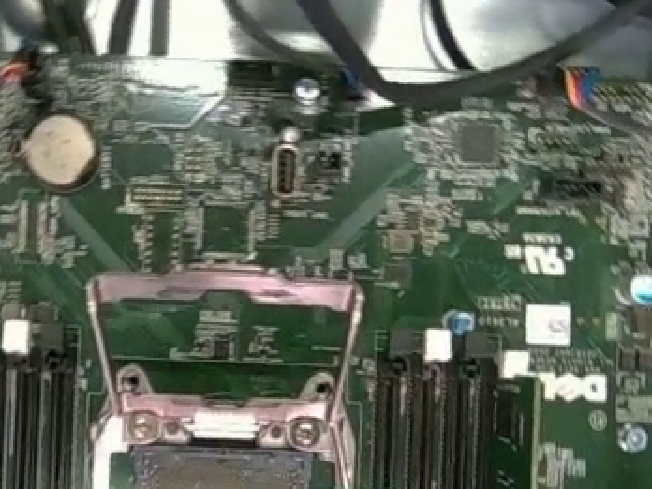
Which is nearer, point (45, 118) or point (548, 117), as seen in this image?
point (45, 118)

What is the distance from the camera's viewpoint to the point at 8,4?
236 mm

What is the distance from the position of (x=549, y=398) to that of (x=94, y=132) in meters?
0.157

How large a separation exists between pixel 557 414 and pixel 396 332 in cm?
5.9

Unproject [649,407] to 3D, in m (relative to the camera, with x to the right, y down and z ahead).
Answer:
(0.096, 0.049, 0.229)

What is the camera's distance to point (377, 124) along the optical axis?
22.9 cm

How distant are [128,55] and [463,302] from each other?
0.409 ft

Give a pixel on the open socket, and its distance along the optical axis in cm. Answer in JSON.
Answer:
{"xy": [182, 469], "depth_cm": 20.6}

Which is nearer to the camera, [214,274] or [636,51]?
[214,274]

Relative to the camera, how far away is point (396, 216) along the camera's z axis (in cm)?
22.7

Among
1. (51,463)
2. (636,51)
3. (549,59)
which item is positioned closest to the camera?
(51,463)

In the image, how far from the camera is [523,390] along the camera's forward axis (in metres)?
0.197

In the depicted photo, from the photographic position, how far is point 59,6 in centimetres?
23.2

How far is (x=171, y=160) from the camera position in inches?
8.70

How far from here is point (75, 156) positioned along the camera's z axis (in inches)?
8.33

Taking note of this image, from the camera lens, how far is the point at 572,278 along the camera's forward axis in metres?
0.231

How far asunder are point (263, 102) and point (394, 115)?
0.130ft

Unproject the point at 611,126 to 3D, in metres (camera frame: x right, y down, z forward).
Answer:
(0.086, -0.035, 0.237)

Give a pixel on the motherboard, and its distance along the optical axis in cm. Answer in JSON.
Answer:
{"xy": [216, 186], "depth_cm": 22.2}
